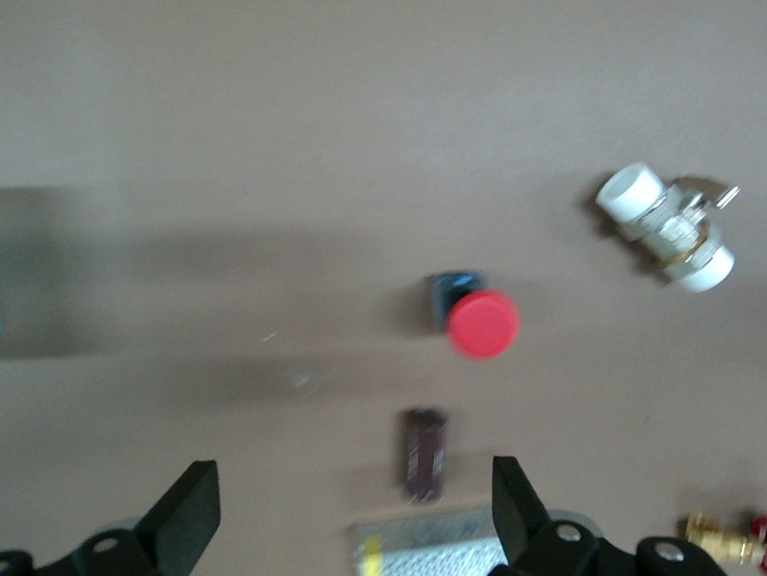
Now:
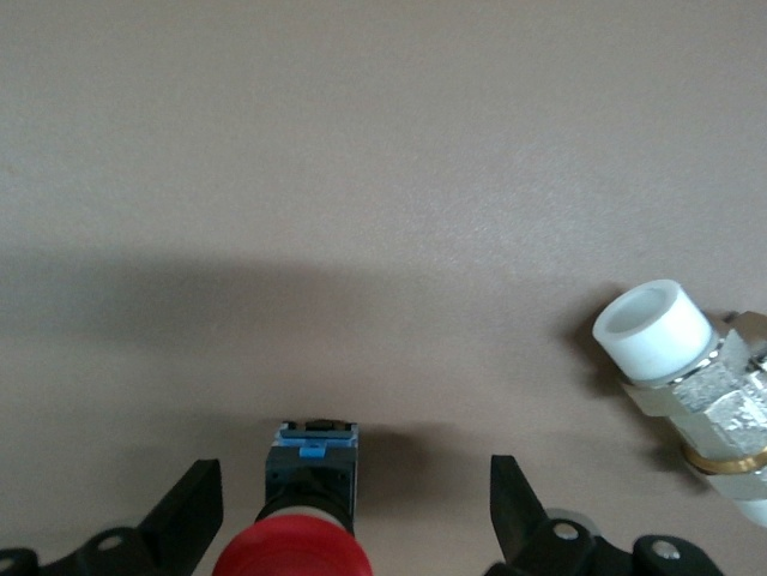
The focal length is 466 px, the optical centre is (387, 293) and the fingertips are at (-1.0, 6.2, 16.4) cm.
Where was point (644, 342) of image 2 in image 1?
[624, 201]
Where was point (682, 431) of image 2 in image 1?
[648, 247]
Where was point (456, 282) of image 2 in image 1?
[516, 184]
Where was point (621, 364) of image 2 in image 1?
[612, 215]
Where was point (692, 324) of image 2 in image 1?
[651, 185]
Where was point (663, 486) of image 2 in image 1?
[642, 285]
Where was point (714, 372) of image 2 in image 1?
[662, 209]
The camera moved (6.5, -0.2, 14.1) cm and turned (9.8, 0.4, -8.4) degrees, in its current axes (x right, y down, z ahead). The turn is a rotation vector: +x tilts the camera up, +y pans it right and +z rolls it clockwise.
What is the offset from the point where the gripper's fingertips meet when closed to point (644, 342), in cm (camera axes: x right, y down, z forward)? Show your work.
Same point in image 1: (624, 201)
Lens distortion: small
Corrected for the turn = (624, 201) rotated by (-9.8, -0.4, 8.4) degrees = (622, 316)
Disparity in y = 316 - 342 = -26 px
Pixels from centre = 316 - 293 = 23 px
Depth = (focal length * move down - pixels from centre * move ahead) / disparity = (466 * (-0.2) - 23 * 14.1) / (-26) = (-93.2 - 324.3) / (-26) = -417.5 / (-26) = 16.1 cm
Right of the camera = (x - centre x) * depth / focal length = (644 - 387) * 16.1 / 466 = 8.9 cm
Down from the camera = (y - centre y) * depth / focal length = (342 - 293) * 16.1 / 466 = 1.7 cm
From the fingertips = (right, down, depth) - fingertips = (8.9, 1.7, 16.1) - (-1.0, 6.2, 16.4) = (9.9, -4.5, -0.3) cm
Would the fingertips close on that exact spot? no
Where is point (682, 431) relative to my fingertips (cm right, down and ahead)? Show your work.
Same point in image 1: (648, 247)
Lens distortion: small
Corrected for the turn = (648, 247) rotated by (-9.8, -0.4, 8.4) degrees = (643, 365)
Disparity in y = 365 - 431 = -66 px
Pixels from centre = 365 - 293 = 72 px
Depth = (focal length * move down - pixels from centre * move ahead) / disparity = (466 * (-0.2) - 72 * 14.1) / (-66) = (-93.2 - 1015.2) / (-66) = -1108.4 / (-66) = 16.8 cm
Right of the camera: about 10.8 cm
Down from the camera: about 5.0 cm
From the fingertips = (right, down, depth) - fingertips = (10.8, 5.0, 16.8) - (-1.0, 6.2, 16.4) = (11.8, -1.2, 0.4) cm
Would the fingertips close on that exact spot? no
